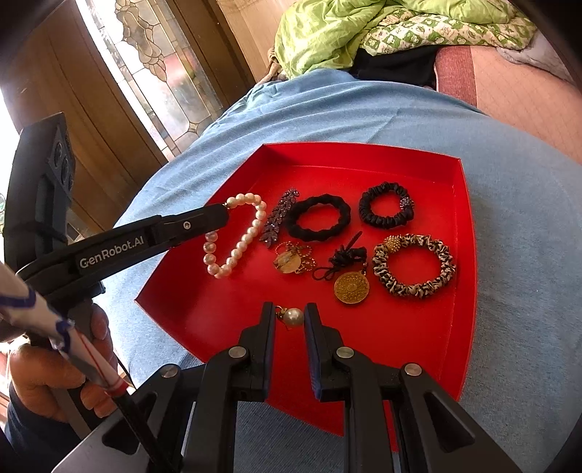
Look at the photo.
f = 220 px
So how far away from us is the purple hair clip located at column 278, row 218 in this picture?
=> That's 8.1 in.
Give an estimate of the distance between the pearl earring located at column 293, row 317 and the gold medallion located at column 351, row 287.
=> The distance is about 2.1 in.
The purple hair clip located at column 278, row 218 to the leopard scrunchie located at column 415, row 266, how far?
=> They're about 4.9 in apart.
Next, the distance between the point at column 441, row 221 and the red tray located at column 462, row 255.
=> approx 1.8 in
distance from camera to the leopard scrunchie located at column 415, row 266?
=> The camera is 5.7 in from the leopard scrunchie located at column 415, row 266.
How far is the point at column 306, row 202 away from the point at column 197, row 117?
=> Somewhere around 35.8 in.
What's the camera depth reading for the point at column 464, row 191?
=> It's roughly 5.4 in from the lens.
